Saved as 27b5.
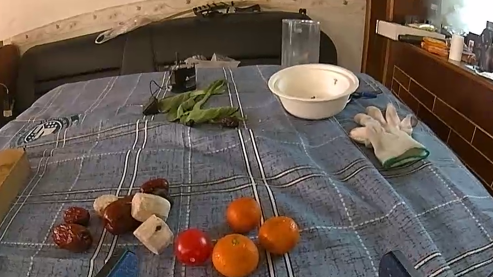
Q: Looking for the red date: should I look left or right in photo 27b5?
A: Left.
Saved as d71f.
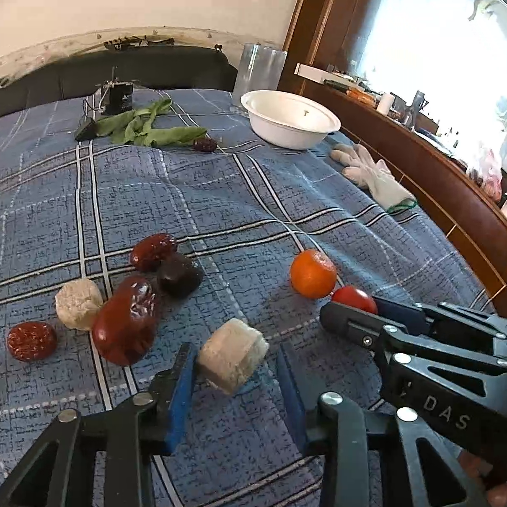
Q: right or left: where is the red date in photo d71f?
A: Left.
